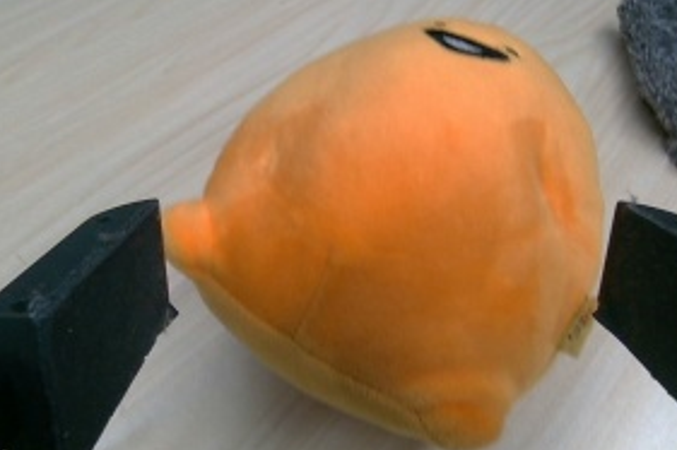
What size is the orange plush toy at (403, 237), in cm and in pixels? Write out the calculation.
Actual size ≈ 12.0 cm
Edges: (286, 379), (546, 66)
Size in the image = √((546 − 286)² + (379 − 66)²) = 407 px
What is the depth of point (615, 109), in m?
0.290
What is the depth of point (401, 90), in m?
0.135
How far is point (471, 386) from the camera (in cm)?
12.3
